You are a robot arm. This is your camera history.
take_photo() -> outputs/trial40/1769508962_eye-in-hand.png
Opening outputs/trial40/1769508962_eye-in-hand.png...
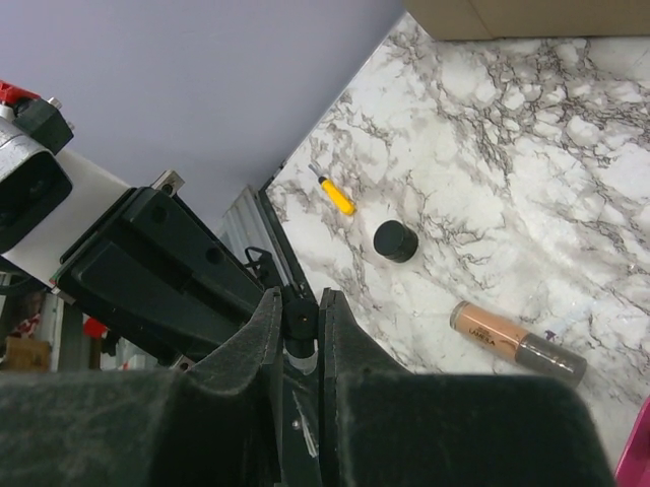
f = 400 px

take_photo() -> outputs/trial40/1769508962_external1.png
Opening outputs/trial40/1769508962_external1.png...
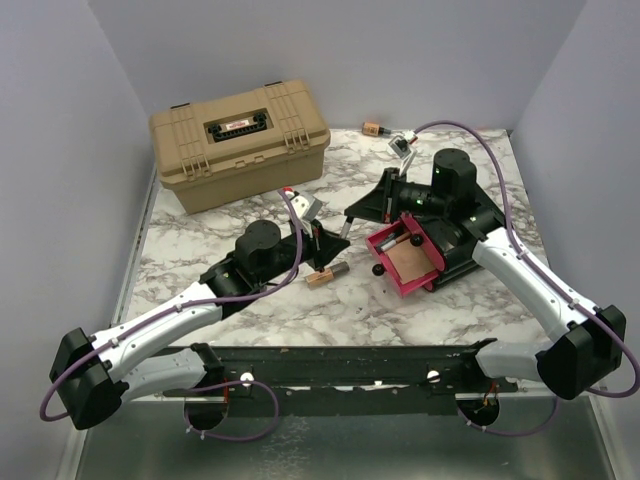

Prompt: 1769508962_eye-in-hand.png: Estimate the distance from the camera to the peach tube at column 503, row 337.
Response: It's roughly 0.353 m from the lens.

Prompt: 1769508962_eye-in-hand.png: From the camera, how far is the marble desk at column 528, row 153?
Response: It's 0.424 m away.

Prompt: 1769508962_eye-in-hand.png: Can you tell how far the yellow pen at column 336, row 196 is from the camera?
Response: Maybe 0.594 m.

